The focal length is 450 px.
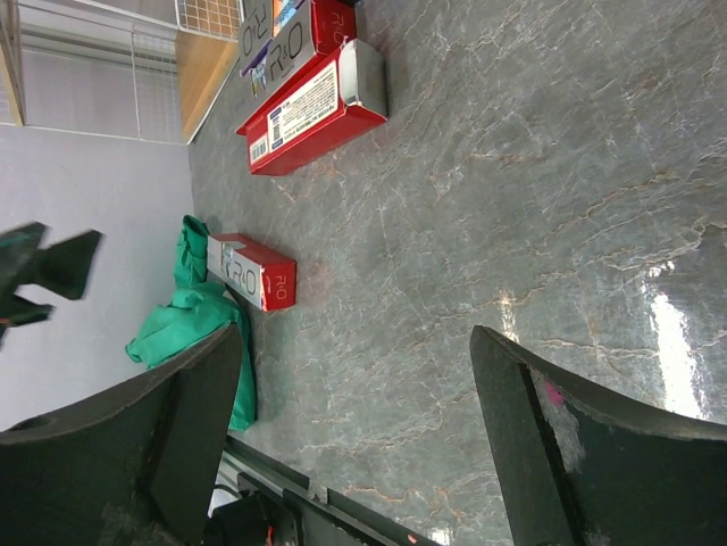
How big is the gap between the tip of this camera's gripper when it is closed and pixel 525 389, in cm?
6.2

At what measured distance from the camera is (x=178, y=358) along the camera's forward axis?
11.2 cm

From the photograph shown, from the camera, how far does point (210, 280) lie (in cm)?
73.7

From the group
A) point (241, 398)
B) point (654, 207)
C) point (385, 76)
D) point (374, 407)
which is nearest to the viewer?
point (654, 207)

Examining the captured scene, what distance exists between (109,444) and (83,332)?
0.791 metres

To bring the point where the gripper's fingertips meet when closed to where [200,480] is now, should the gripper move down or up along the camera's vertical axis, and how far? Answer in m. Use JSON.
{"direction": "down", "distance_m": 0.030}

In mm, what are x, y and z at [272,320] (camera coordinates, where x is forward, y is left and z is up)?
(530, 107, -55)

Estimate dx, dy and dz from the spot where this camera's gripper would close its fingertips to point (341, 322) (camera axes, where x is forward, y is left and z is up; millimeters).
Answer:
(253, 16, -23)

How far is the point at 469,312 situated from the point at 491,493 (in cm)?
11.1

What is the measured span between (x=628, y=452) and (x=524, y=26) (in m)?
0.236

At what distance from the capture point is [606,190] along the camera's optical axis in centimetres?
20.3

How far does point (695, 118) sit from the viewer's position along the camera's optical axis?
173mm

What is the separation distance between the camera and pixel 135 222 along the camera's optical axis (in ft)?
2.598

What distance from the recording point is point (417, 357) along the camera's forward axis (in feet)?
1.045

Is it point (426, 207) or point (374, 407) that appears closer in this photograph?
point (426, 207)

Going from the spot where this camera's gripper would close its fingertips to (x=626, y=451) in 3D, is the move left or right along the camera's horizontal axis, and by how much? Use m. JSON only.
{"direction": "right", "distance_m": 0.040}

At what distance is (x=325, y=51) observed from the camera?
33.4 cm

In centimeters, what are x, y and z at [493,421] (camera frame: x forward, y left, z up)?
(12.5, -3.7, -4.2)

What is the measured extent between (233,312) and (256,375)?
0.091 meters

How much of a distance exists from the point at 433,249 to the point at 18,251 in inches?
13.19

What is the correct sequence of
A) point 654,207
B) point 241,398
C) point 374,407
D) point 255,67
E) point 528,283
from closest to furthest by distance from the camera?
point 654,207, point 528,283, point 374,407, point 255,67, point 241,398

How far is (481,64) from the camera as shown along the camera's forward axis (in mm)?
257

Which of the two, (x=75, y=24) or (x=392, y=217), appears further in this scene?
(x=75, y=24)

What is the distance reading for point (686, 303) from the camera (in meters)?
0.180

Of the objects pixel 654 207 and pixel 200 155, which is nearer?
pixel 654 207

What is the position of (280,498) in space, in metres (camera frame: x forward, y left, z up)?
(0.537, 0.099, -0.273)

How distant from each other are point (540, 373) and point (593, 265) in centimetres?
13.4
